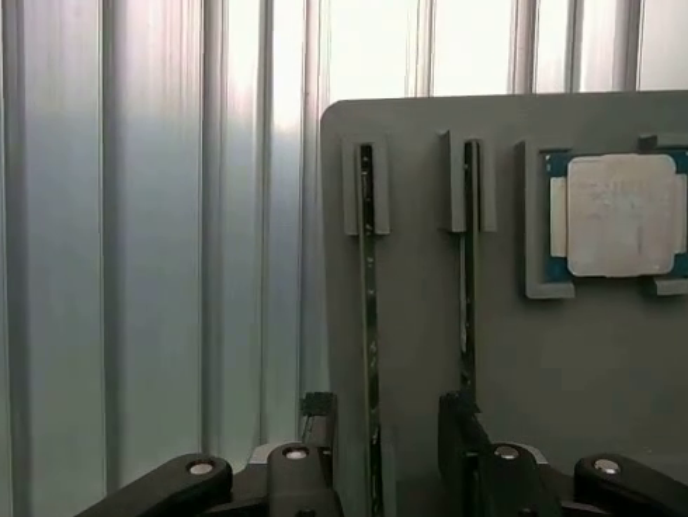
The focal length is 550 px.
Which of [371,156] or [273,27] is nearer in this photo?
[371,156]

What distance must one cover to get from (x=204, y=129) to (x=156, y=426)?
122mm

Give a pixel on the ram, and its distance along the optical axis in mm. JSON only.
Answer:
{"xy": [372, 319], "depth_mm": 207}

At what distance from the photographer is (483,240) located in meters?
0.207

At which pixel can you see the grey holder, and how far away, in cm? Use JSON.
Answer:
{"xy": [584, 372], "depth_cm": 21.1}

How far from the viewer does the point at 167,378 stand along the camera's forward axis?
0.227 metres

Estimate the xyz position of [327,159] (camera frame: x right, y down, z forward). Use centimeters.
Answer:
(-0.6, -3.7, 20.8)

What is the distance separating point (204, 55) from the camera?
215 mm

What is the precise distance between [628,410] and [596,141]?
4.12 inches

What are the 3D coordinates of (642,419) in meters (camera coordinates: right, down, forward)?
(0.116, 0.062, 0.212)

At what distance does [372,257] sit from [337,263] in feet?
0.046

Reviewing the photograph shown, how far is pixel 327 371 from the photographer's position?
0.735 feet

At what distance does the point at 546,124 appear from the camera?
20.2 cm

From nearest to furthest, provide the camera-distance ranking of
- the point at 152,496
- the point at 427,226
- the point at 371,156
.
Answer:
the point at 152,496
the point at 371,156
the point at 427,226

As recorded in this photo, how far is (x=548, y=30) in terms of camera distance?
0.208 metres

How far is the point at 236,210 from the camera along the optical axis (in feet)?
0.721

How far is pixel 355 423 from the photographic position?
21.3 centimetres

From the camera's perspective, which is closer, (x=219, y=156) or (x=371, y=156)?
(x=371, y=156)

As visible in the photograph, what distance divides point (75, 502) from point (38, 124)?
0.155 m
